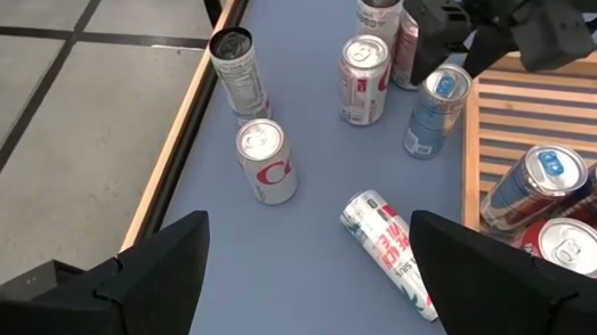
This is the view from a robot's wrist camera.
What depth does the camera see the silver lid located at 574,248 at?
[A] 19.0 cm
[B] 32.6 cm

B

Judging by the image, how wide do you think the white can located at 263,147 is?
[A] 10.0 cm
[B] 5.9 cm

B

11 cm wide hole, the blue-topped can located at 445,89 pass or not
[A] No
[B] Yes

B

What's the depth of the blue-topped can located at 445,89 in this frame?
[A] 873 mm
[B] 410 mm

B

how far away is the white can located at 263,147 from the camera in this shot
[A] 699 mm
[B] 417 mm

B

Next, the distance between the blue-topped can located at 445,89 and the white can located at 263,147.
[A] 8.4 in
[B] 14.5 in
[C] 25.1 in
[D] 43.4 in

A

